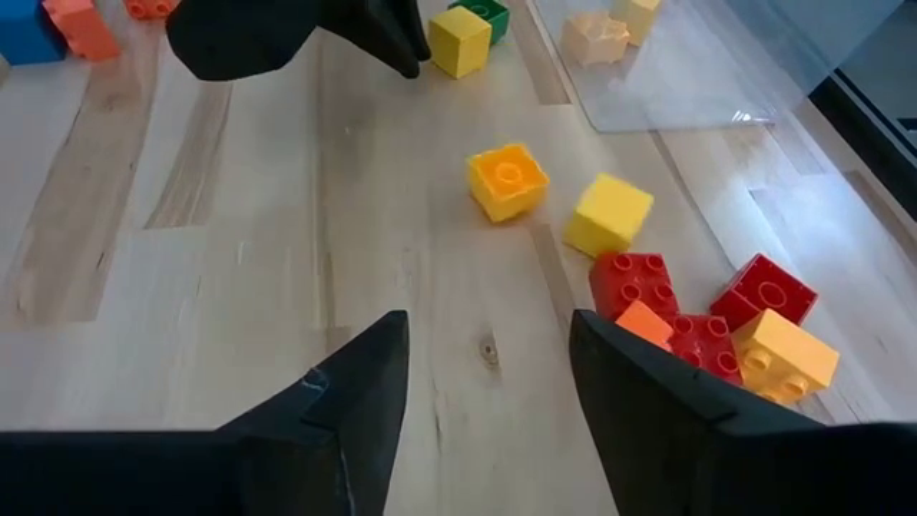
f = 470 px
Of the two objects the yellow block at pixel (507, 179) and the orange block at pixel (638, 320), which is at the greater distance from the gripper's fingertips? The yellow block
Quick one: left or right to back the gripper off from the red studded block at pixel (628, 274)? Left
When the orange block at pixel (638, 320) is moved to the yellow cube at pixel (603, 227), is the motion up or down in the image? Up
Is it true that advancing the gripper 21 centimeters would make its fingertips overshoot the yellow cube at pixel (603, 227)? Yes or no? Yes
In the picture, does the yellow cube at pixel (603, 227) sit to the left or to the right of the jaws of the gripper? Right
